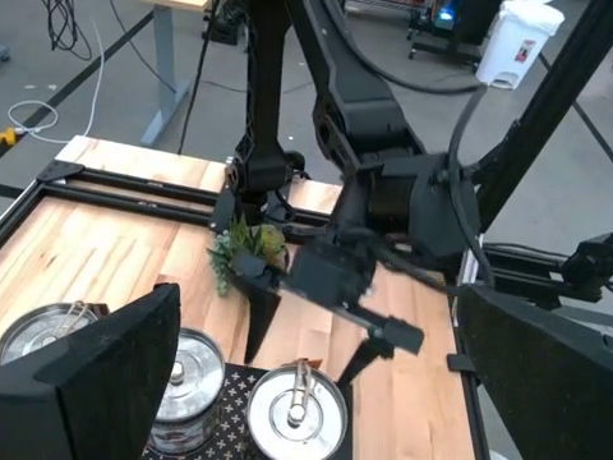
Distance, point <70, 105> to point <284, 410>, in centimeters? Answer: approx. 272 cm
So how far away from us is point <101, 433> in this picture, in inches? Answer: approx. 3 in
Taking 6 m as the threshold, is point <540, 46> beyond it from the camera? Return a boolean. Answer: false
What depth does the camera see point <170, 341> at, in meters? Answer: approx. 0.10 m
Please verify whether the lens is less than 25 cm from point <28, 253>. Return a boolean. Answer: false
